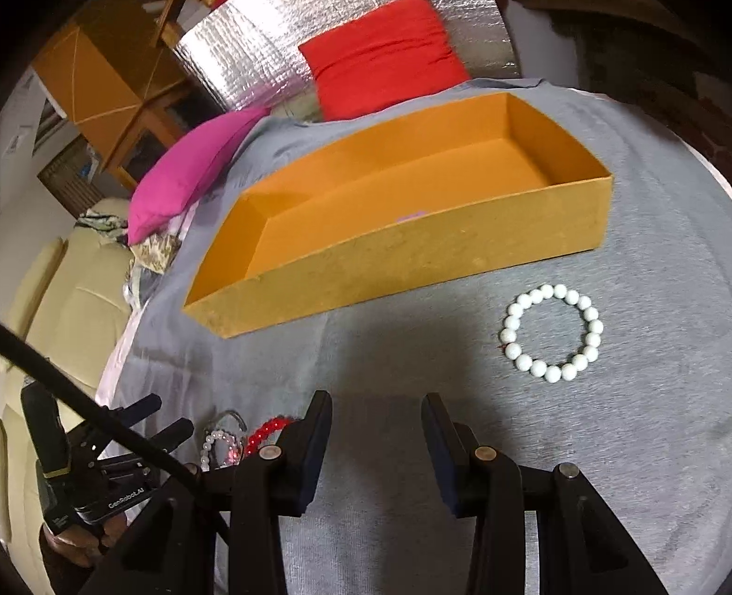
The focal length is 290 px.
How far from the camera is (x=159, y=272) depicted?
629mm

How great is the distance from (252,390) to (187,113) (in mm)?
1163

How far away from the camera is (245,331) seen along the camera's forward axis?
0.271 m

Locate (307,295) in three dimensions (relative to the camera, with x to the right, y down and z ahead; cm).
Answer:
(-4.5, -0.2, 21.8)

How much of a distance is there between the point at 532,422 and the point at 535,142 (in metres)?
0.253

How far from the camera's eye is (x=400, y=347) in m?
0.186

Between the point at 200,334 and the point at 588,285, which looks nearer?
the point at 588,285

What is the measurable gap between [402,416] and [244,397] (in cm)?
14.8

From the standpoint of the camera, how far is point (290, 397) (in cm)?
20.3

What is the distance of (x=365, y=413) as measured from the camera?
170mm

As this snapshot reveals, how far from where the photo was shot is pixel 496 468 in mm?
62

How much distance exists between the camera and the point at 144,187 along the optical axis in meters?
0.509

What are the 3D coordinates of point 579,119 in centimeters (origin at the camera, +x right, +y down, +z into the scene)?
(27.2, -24.2, 24.2)

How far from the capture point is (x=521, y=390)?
0.137m

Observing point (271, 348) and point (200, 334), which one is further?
point (200, 334)

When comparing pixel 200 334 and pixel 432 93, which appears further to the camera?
pixel 432 93

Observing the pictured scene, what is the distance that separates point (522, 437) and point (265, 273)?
7.67 inches

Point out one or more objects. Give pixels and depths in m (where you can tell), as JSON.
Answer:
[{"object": "beige sofa", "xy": [63, 298]}, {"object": "red bead bracelet", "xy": [266, 430]}, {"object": "white bead bracelet", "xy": [551, 333]}, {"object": "open orange box", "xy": [415, 261], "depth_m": 0.183}]
